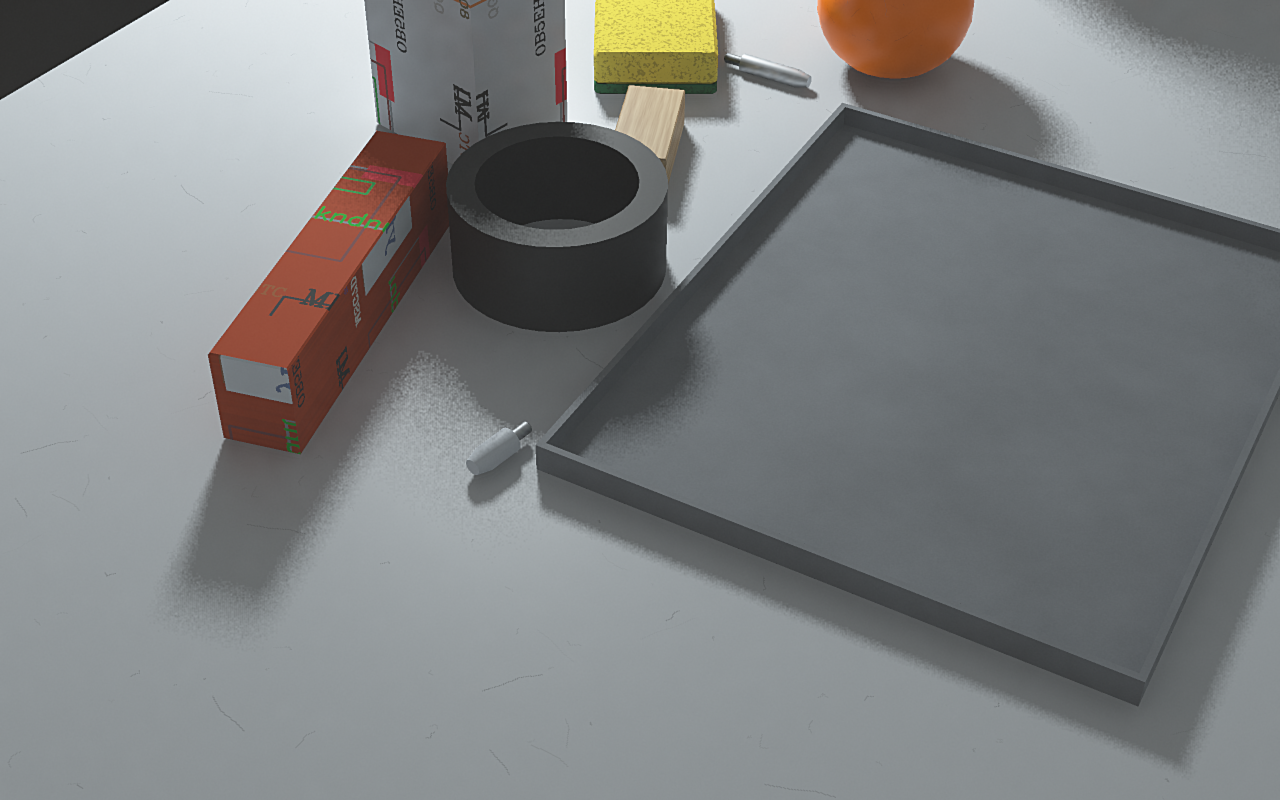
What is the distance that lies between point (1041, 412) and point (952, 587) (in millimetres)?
116

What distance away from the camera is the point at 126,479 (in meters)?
0.762

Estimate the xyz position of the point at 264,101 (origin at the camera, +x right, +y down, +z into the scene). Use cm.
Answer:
(-20.2, -16.1, 98.6)

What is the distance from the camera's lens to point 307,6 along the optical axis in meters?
1.064

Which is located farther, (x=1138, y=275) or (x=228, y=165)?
(x=228, y=165)

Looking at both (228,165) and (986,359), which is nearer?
(986,359)

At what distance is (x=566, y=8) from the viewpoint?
41.89 inches

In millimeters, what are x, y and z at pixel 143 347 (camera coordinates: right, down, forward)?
(-224, -24, 828)

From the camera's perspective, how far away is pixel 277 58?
1.020 meters

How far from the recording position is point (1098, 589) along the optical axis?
714 millimetres

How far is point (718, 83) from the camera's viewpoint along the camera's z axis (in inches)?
39.46

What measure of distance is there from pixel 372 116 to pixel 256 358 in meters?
0.264

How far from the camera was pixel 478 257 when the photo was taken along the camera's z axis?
0.827 m

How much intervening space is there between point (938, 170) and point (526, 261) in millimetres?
242

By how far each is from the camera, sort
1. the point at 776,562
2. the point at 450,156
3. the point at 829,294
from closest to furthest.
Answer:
the point at 776,562, the point at 829,294, the point at 450,156

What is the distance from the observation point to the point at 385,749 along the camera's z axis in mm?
657

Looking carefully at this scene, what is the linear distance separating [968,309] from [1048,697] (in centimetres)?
22.8

